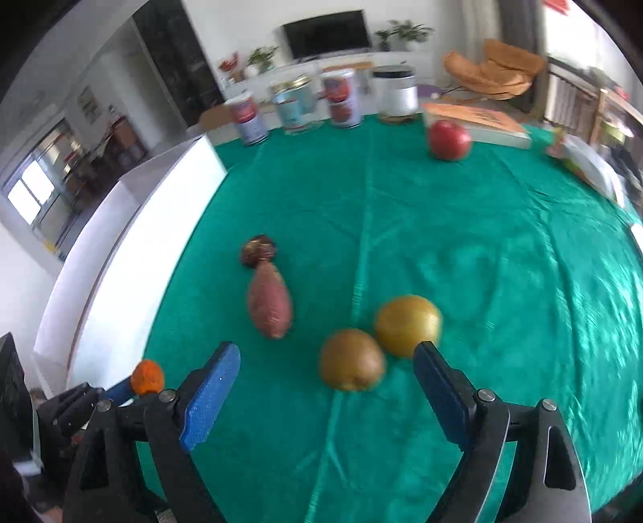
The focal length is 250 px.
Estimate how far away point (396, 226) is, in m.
0.26
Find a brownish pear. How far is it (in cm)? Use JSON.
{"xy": [352, 359], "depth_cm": 15.0}
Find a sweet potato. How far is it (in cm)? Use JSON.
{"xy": [269, 305], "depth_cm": 19.7}
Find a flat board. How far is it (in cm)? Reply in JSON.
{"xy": [478, 121], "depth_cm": 30.0}
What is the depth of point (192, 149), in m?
0.33
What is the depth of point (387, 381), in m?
0.18
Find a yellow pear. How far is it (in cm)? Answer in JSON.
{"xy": [408, 324], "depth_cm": 15.5}
